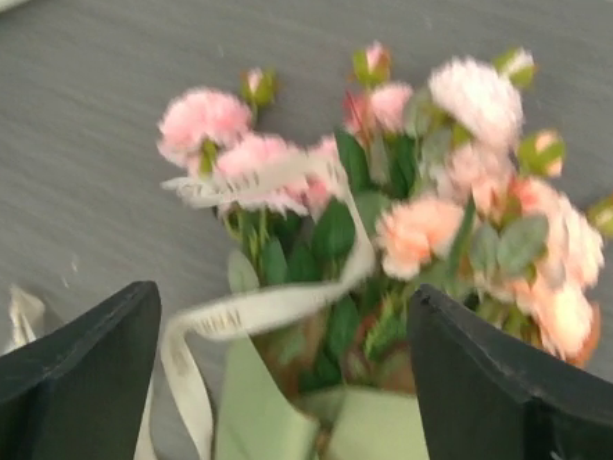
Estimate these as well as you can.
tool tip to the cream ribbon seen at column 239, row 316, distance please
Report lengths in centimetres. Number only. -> 25.0
